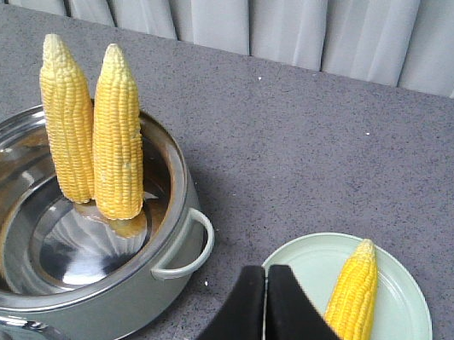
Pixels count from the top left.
Quick one: is the pot at pixel (49, 277) leftward of the tool tip? yes
Whether the green plate at pixel (401, 337) is to the gripper's right. yes
What is the remaining forward travel for the fingers to reach the pot at pixel (49, 277)? Roughly is fine. 29 centimeters from the fingertips.
How deep is the green plate at pixel (401, 337) relative to the fingertips, in the gripper's pointing direction? Roughly is fine. Around 25 centimeters forward.
